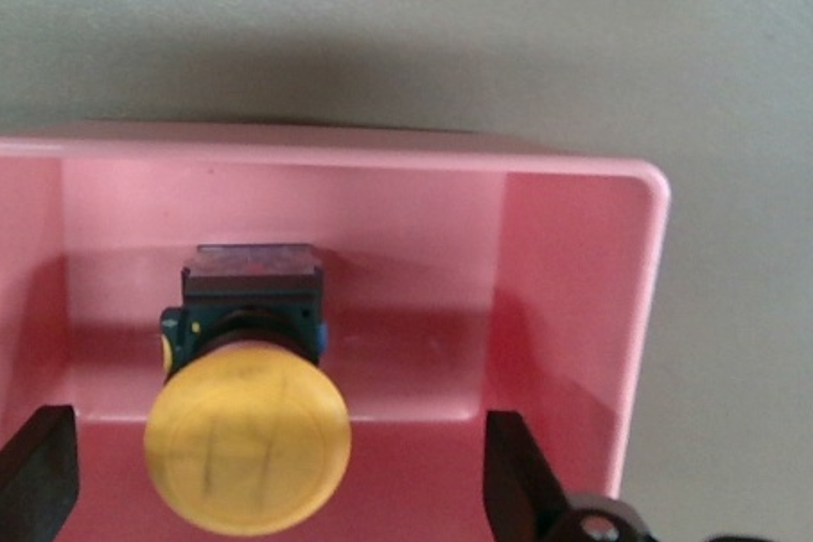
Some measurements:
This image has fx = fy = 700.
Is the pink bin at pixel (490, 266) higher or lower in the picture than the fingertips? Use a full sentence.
The pink bin at pixel (490, 266) is higher in the picture.
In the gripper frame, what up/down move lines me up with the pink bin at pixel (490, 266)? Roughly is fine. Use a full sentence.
The TCP, moving up or down in the tool frame to center on the pink bin at pixel (490, 266), needs to go 3cm up.
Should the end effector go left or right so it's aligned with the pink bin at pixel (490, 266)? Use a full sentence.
Horizontally, the pink bin at pixel (490, 266) is offset from the gripper to the right.
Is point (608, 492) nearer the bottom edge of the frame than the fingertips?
Yep.
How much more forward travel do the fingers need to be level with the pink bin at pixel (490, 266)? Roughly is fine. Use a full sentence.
Moving straight along its axis, the tool tip reaches the level of the pink bin at pixel (490, 266) after 5cm.
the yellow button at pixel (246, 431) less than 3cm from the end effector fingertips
nope
